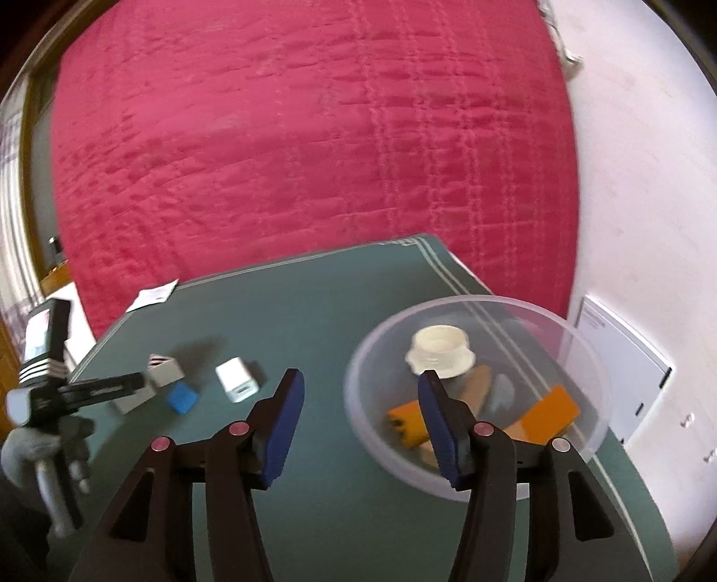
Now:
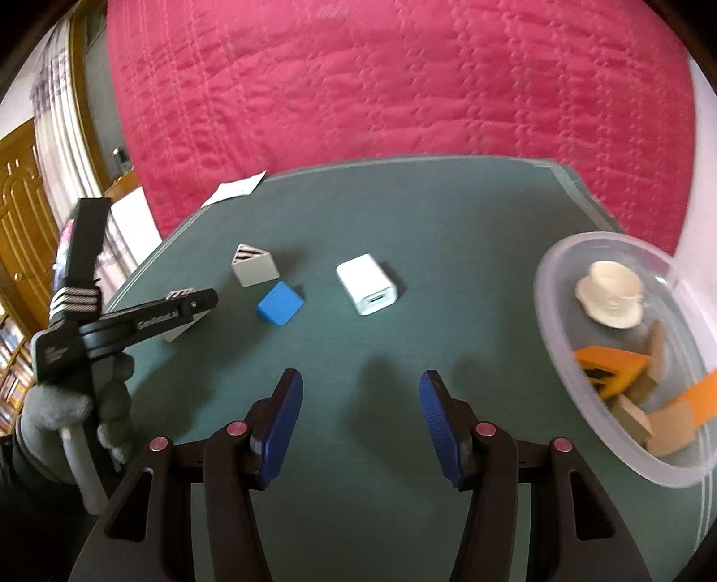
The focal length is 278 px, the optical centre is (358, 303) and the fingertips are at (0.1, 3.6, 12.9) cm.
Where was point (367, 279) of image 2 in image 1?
[236, 376]
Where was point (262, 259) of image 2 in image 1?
[169, 364]
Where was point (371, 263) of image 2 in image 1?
[239, 363]
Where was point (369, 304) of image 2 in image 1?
[237, 394]
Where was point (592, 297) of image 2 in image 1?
[417, 357]
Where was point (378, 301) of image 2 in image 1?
[244, 391]
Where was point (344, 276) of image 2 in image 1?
[221, 375]
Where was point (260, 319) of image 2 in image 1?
[169, 409]
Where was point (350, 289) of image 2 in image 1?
[225, 384]
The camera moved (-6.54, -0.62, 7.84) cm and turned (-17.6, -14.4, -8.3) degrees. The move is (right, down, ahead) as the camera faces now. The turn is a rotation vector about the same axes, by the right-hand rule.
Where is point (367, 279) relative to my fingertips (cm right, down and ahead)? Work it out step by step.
Match in image 1: (236, 376)
Lens distortion: too large to triangulate
Estimated depth ≈ 20.3 cm
Right of the camera = (x − centre x) × depth ÷ focal length = (367 − 358) × 20.3 ÷ 278 = 0.7 cm
Down from the camera = (y − centre y) × depth ÷ focal length = (279 − 303) × 20.3 ÷ 278 = -1.8 cm
Offset = (right, down, depth) − fingertips = (0.7, -1.8, 20.3) − (0.1, 3.6, 12.9) = (0.6, -5.4, 7.4) cm
Would the fingertips close on that exact spot? no
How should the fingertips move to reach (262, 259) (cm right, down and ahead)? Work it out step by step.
Match in image 1: (169, 364)
Lens distortion: too large to triangulate
Estimated depth ≈ 24.9 cm
Right of the camera ≈ -9.1 cm
Down from the camera ≈ -4.1 cm
Offset = (right, down, depth) − fingertips = (-9.1, -4.1, 24.9) − (0.1, 3.6, 12.9) = (-9.2, -7.7, 12.0) cm
Would the fingertips close on that exact spot? no
